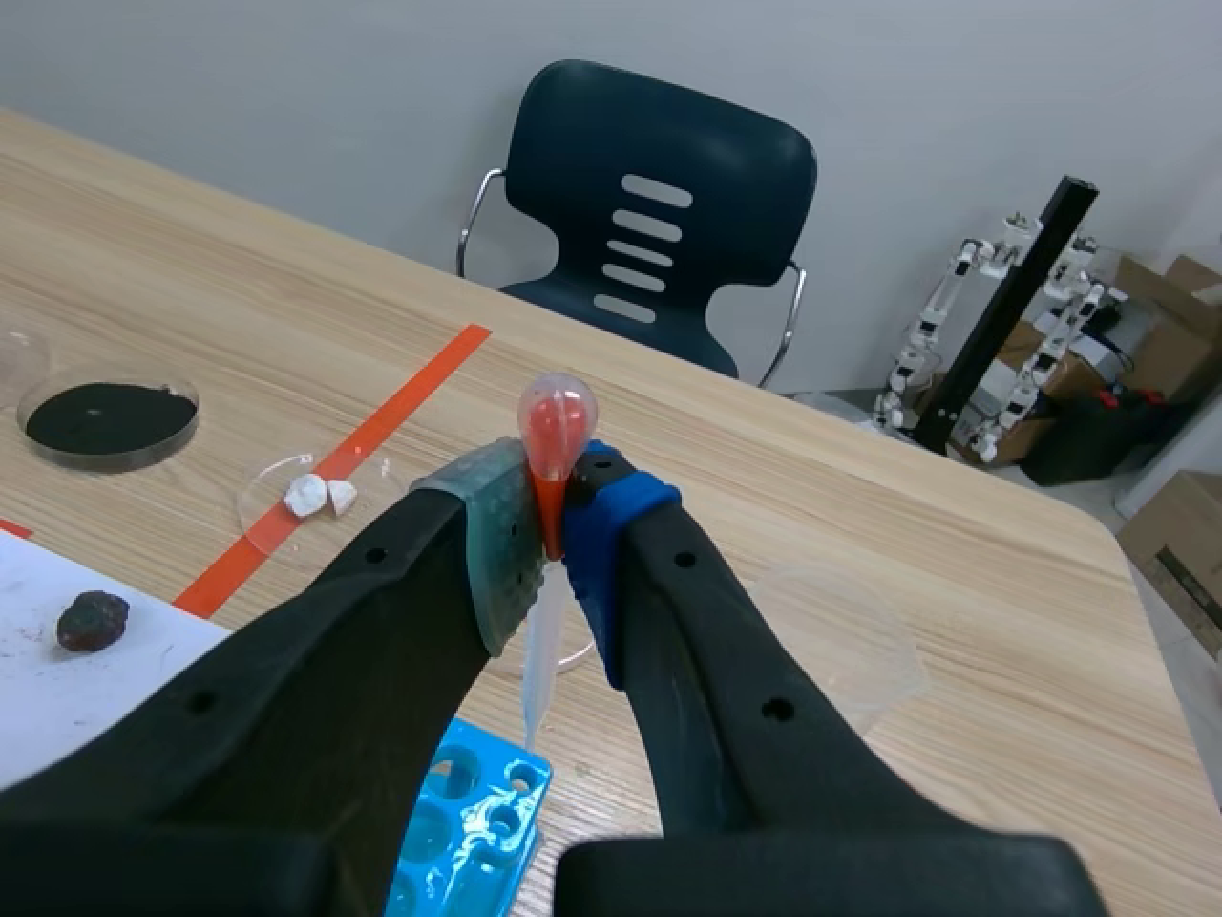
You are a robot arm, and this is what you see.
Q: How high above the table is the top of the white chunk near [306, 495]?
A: 1.7 cm
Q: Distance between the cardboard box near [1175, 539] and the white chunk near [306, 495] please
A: 196.3 cm
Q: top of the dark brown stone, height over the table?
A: 2.1 cm
